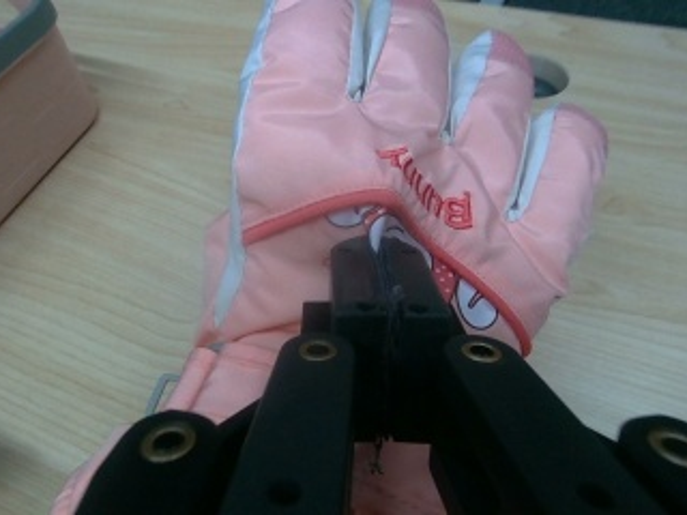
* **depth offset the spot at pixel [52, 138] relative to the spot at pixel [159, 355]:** 6.8 cm
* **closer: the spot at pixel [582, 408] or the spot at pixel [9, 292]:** The spot at pixel [582, 408]
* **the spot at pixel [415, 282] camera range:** 8.8 cm
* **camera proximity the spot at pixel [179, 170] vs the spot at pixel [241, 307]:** The spot at pixel [241, 307]
